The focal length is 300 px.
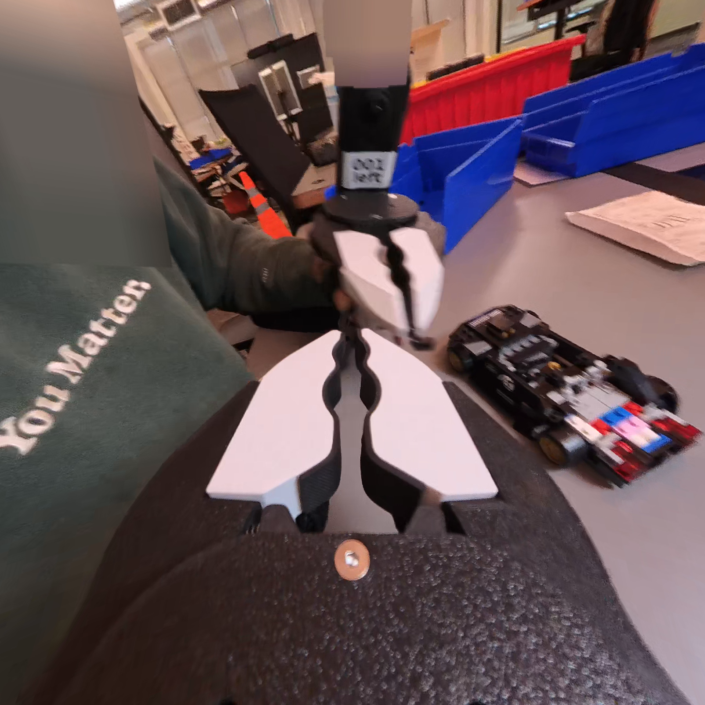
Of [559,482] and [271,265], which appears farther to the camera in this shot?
[271,265]

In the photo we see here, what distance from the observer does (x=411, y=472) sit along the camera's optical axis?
6.8 cm

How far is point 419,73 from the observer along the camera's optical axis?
1.12 meters

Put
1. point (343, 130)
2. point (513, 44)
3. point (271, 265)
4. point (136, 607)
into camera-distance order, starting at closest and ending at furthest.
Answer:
point (136, 607)
point (343, 130)
point (271, 265)
point (513, 44)

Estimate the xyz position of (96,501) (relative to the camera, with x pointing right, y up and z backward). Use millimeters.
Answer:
(-142, -83, -163)

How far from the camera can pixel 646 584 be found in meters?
0.14

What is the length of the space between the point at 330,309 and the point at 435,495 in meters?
0.31

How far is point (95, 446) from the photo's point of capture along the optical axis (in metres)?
0.17

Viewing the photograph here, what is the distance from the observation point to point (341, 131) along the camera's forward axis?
0.20 meters

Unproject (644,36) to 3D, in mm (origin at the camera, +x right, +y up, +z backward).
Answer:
(2221, 2406, -2252)

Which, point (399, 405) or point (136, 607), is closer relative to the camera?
point (136, 607)

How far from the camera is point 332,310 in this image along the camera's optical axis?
36.1 centimetres

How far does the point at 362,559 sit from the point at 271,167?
3.775ft

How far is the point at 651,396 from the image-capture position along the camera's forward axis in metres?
0.17

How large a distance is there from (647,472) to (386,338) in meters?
0.19

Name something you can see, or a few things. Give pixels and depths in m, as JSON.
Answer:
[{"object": "paper sheet", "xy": [641, 224], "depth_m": 0.344}]

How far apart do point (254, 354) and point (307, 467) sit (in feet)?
1.05

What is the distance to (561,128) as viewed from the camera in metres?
0.60
